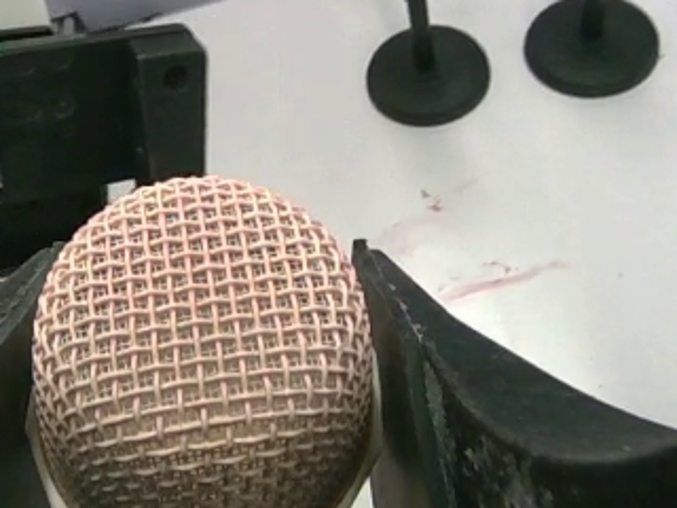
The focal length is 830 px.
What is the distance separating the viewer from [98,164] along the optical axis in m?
0.250

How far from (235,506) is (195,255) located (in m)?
0.031

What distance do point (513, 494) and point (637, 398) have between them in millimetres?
599

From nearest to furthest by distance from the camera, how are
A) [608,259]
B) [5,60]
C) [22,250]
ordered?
1. [5,60]
2. [22,250]
3. [608,259]

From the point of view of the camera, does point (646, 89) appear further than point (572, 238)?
Yes

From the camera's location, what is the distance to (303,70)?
789 mm

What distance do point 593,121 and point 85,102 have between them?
552 mm

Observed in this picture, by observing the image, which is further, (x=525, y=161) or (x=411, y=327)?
(x=525, y=161)

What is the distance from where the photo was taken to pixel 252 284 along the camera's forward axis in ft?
0.346

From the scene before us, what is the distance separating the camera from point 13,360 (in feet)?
0.318

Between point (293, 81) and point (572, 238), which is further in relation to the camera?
point (293, 81)

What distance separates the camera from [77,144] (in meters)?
0.242

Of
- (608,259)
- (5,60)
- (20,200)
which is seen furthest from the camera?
(608,259)

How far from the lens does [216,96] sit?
795 millimetres

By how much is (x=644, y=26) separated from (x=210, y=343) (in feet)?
2.334

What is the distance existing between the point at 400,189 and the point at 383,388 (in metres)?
0.624

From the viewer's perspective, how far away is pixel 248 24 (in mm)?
830

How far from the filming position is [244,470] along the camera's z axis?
99mm

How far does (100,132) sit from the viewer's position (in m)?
0.244

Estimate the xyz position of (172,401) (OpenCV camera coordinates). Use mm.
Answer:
(-19, 17, 97)

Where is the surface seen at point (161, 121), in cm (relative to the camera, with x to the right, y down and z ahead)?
(-5.1, -3.8, 23.4)

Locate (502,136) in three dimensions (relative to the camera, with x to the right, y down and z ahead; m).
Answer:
(0.137, -0.100, 0.714)

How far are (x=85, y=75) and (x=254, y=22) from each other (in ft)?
2.074
